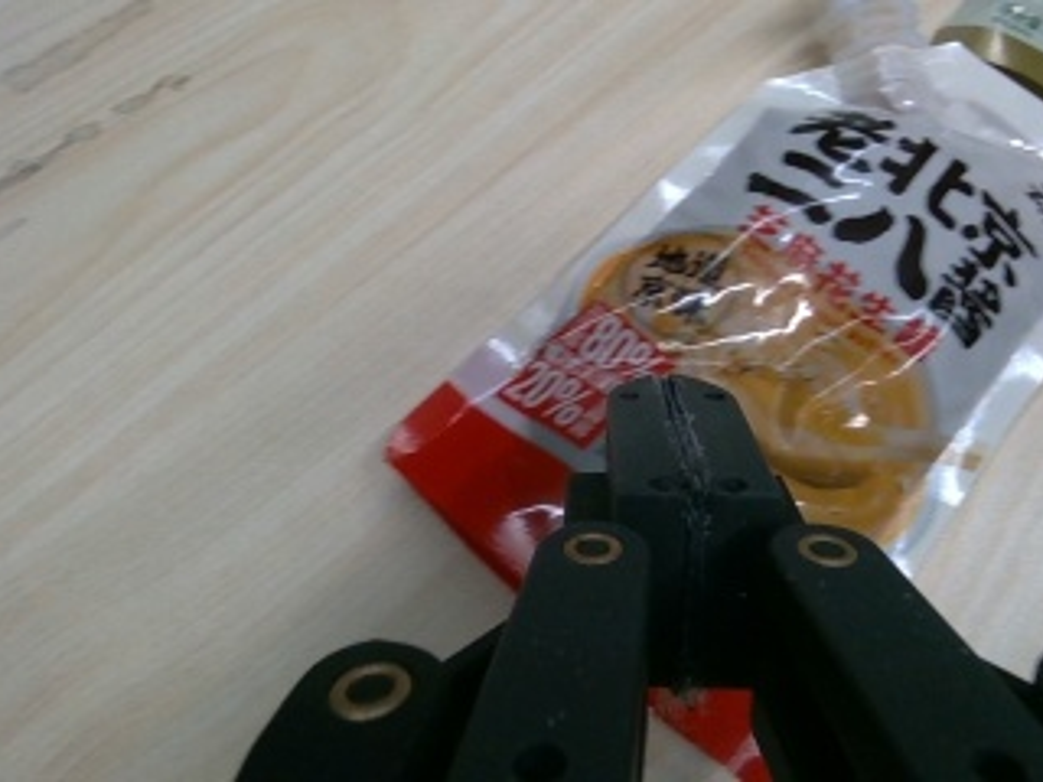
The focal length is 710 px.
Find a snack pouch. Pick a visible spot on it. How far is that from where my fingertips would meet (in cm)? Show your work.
Where the fingertips would meet: pixel (663, 438), depth ≈ 11.4 cm
Snack pouch: pixel (865, 265), depth ≈ 14.3 cm
Forward = object depth − fingertip depth = 14.3 − 11.4 = 2.9 cm
Right of the fingertips ≈ 4.3 cm
Down from the fingertips ≈ -3.3 cm
Distance = √(forward² + right² + down²) = √(2.9² + 4.3² + (-3.3)²) = 6.1 cm
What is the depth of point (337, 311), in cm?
15.5
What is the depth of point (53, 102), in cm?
16.8
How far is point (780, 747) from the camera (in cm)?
7.0
